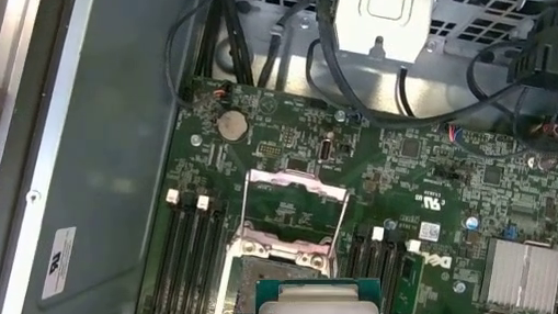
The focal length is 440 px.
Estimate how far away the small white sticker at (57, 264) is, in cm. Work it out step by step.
Real size ~ 3.0 cm
Edges: (52, 295), (65, 228)
Apparent size = sqrt((65 - 52)**2 + (295 - 228)**2) = 68 px
Depth = focal length * real size / apparent size = 440 * 3.0 / 68 = 19.4 cm
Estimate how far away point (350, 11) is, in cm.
22.1
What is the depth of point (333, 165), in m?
0.298
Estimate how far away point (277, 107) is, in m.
0.302
